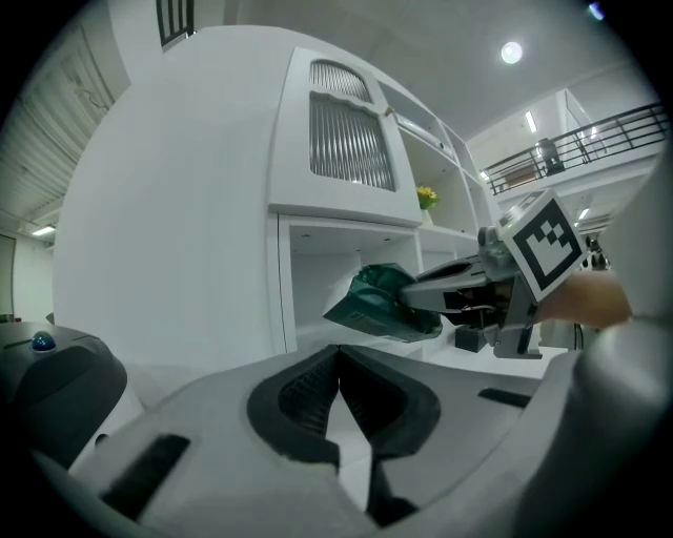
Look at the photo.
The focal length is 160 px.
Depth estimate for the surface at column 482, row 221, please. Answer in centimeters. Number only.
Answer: 63.8
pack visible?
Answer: yes
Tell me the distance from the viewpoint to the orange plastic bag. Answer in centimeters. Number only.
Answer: can't see any orange plastic bag
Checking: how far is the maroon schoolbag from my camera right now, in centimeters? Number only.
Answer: not in the image
